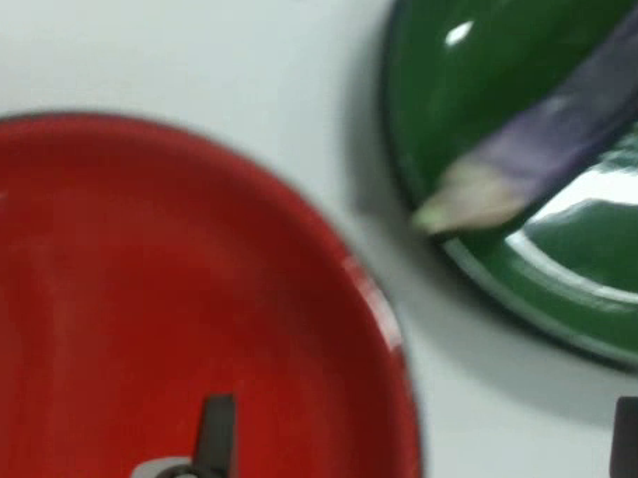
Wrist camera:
### Q: distance between the surface at [269, 422] and the surface at [230, 45]?
Looks like 16.2 cm.

### From this vantage point, how far off is the surface at [271, 377]?
Close to 31.1 cm.

### How far does the surface at [592, 203] lie from the point of view of this shot?
Roughly 34.7 cm.

